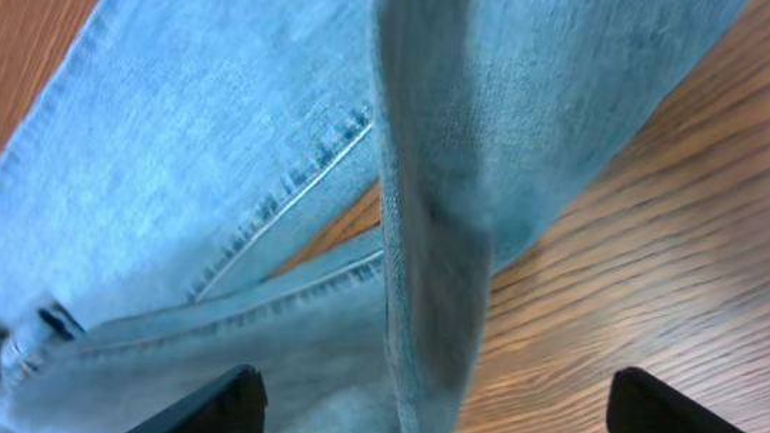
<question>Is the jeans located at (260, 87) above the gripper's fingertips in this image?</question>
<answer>Yes.</answer>
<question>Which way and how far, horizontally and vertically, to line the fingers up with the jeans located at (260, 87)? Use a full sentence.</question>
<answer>Aligning the claw with the jeans in the gripper's own frame takes 0.088 m left and 0.036 m up.</answer>
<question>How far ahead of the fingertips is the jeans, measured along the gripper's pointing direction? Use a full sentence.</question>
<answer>Only counting the approach direction, the jeans are forward of the fingertip plane by 0.163 m.</answer>
